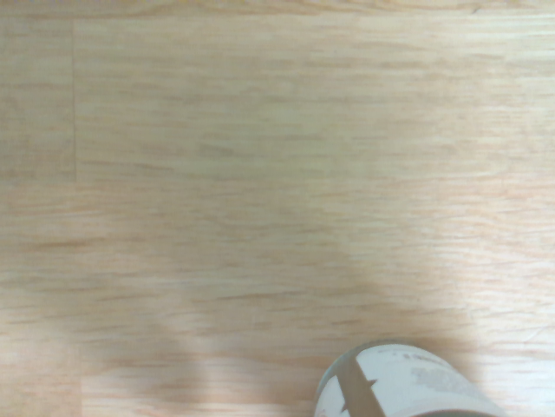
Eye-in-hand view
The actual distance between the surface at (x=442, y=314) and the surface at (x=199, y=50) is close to 106mm.
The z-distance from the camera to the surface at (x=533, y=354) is 157mm.
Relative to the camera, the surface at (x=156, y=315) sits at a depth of 156mm.
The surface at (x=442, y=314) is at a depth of 157mm.
